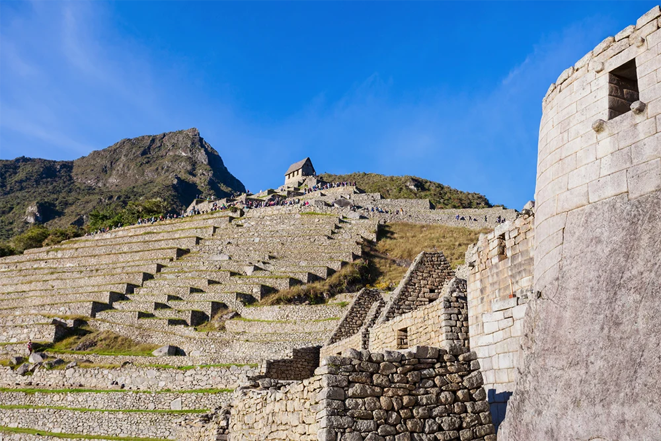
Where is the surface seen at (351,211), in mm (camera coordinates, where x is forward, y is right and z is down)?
(50188, 1882, -777)

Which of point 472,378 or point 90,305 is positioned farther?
point 90,305

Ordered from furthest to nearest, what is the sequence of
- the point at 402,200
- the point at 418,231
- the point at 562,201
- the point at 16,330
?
the point at 402,200
the point at 418,231
the point at 16,330
the point at 562,201

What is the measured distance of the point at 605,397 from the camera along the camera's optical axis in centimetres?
461

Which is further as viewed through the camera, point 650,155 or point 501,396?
point 501,396

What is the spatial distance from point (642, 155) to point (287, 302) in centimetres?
2759

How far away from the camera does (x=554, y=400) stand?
500cm

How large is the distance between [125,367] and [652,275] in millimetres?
22805

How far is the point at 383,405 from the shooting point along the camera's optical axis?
207 inches

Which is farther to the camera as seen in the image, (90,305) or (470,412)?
(90,305)

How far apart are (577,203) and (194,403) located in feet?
57.7

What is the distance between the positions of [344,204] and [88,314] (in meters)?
31.0

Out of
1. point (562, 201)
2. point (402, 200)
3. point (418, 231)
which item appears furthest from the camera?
point (402, 200)

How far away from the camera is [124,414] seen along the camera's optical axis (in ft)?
67.2

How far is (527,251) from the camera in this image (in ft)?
24.8

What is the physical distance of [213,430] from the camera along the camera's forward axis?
10008mm

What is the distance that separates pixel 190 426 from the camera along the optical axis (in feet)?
40.7

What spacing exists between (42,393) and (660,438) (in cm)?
2491

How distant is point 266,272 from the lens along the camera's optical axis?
35.6 meters

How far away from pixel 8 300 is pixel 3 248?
854 inches

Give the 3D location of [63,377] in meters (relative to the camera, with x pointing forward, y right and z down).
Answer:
(24.61, -11.85, 6.94)

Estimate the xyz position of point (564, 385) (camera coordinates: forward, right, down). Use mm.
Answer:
(4977, 2101, 1481)

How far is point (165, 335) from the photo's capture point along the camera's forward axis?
28.8 m
